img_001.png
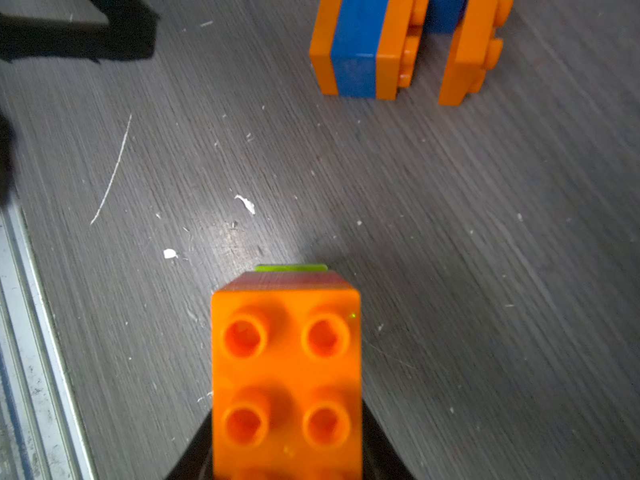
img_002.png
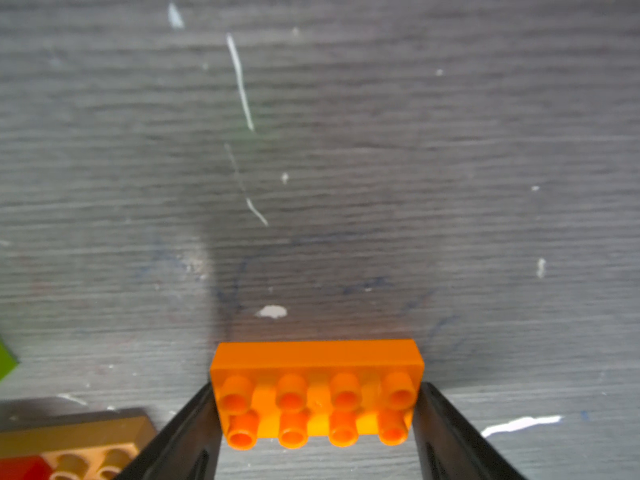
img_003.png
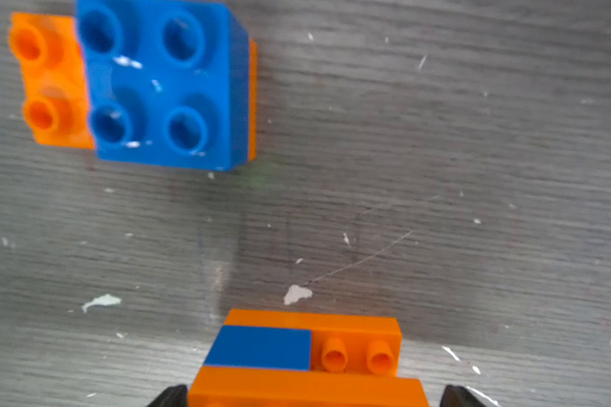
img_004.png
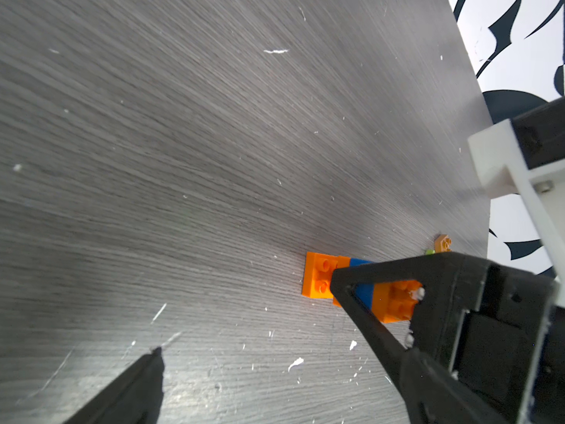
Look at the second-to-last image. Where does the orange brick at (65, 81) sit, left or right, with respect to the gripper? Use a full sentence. To grasp the orange brick at (65, 81), the jaws have to slide left.
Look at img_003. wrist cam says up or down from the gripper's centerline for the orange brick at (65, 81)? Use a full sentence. For pointing at the orange brick at (65, 81), the required shift in the wrist image is up.
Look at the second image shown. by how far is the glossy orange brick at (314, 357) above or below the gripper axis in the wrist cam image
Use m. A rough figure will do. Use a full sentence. In the eye-in-hand camera, the up/down gap between the gripper's aim and the glossy orange brick at (314, 357) is 0.02 m up.
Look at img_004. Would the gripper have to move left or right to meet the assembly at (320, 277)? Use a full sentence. Relative to my fingers, the assembly at (320, 277) is on my right.
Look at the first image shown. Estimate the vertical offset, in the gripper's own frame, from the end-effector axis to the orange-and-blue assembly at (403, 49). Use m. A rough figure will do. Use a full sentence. Aligning the fingers with the orange-and-blue assembly at (403, 49), as seen in the wrist camera, takes a vertical move of 0.10 m up.
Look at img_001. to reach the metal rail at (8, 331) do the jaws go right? No.
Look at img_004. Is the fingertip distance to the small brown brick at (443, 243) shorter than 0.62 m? Yes.
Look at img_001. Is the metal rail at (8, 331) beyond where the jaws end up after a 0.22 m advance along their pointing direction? No.
